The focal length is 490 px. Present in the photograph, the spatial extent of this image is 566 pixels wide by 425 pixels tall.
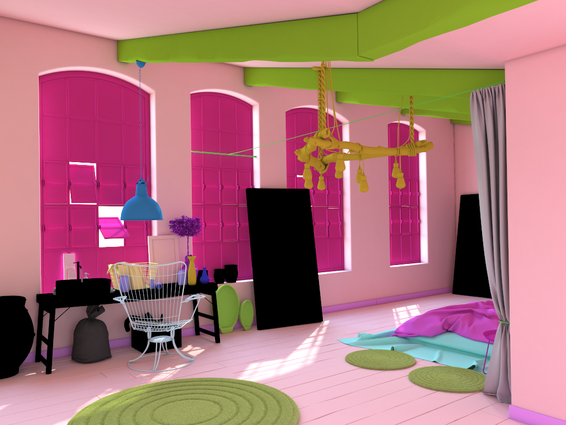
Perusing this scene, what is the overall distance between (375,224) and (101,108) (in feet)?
17.9

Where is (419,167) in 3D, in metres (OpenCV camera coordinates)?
(3.01, -1.10, 10.78)

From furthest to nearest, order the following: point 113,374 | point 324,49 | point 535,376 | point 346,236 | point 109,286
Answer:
1. point 346,236
2. point 109,286
3. point 113,374
4. point 535,376
5. point 324,49

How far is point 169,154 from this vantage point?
706 cm

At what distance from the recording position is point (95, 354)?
19.1 ft

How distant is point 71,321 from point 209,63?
416 cm

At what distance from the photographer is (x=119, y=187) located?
6827mm

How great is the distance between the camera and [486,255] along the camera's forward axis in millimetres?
4307

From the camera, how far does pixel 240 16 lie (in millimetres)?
3716

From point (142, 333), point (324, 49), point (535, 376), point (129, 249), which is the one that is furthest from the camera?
point (129, 249)

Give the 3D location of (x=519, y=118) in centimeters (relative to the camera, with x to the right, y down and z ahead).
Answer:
(191, -80, 395)

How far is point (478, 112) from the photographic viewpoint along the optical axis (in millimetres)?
4330

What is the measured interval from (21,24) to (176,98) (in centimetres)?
209

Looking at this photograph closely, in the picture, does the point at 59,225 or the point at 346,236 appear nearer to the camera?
the point at 59,225

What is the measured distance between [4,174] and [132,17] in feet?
8.72

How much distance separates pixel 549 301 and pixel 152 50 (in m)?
4.76

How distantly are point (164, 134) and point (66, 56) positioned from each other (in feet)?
5.13

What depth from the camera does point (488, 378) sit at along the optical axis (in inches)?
176

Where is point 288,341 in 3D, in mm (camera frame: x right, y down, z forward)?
(80, 1695, 6734)

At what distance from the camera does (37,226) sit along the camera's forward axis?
6002 mm

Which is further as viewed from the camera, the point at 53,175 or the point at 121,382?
the point at 53,175

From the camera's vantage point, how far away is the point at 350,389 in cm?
479

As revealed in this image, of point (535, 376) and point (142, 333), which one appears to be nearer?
point (535, 376)
